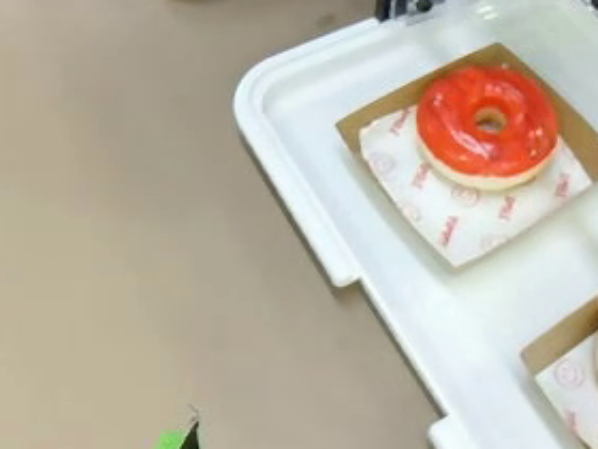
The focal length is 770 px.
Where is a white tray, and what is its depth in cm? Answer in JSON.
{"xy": [464, 323], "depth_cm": 45.7}
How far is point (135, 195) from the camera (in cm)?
49.8
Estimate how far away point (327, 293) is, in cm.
46.9
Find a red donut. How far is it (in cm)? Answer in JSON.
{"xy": [488, 118], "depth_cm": 49.9}
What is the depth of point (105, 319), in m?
0.45
